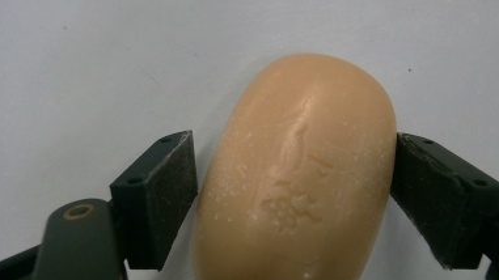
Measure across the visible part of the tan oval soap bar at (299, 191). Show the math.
Actual span ~ 5.2 cm
Edges: (212, 162), (380, 218)
Apparent span = sqrt((380 - 212)**2 + (218 - 162)**2) = 177 px
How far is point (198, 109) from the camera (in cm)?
11.4
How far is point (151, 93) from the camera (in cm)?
11.4
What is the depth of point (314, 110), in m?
0.080
